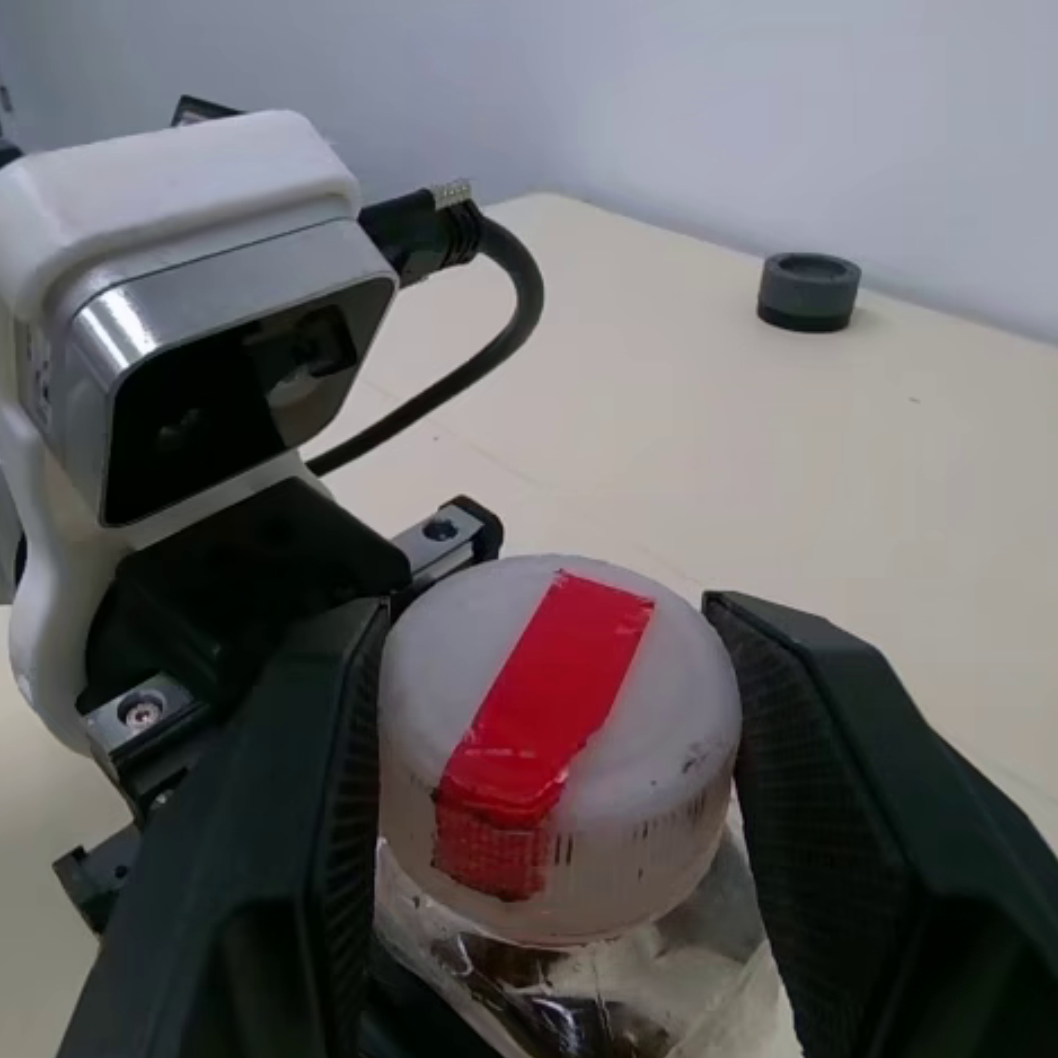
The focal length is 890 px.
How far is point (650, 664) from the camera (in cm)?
8.8
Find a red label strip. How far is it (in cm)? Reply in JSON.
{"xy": [551, 698], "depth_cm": 8.5}
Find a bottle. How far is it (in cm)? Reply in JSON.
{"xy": [567, 889], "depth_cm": 8.0}
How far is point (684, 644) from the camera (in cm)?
9.1
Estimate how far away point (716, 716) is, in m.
0.085
